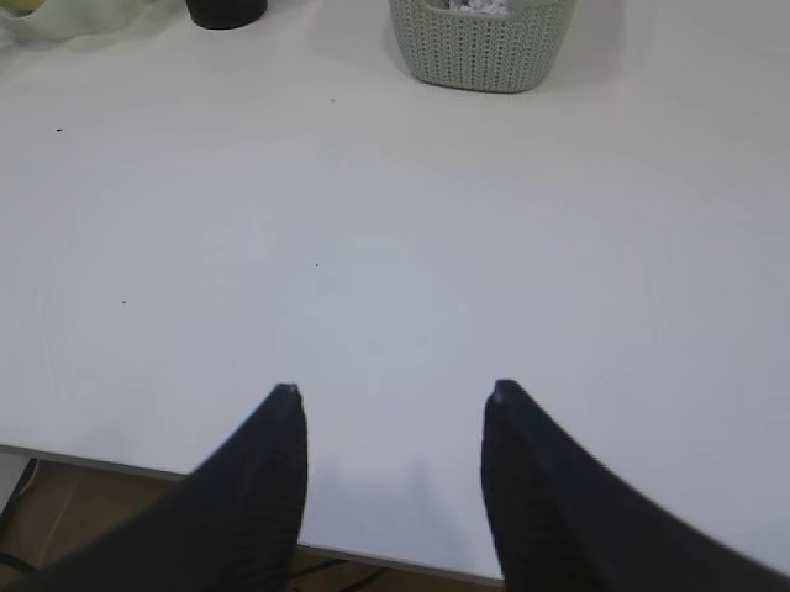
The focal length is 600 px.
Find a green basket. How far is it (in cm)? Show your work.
Position in the image: (459, 49)
Endpoints: (399, 46), (559, 46)
Span in pixels = 559 - 399 = 160 px
True span ≈ 13.0 cm
Distance = focal length * true span / span in pixels = 600 * 13.0 / 160 = 48.8 cm
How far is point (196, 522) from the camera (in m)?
0.072
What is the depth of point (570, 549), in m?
0.069
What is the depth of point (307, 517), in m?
0.308
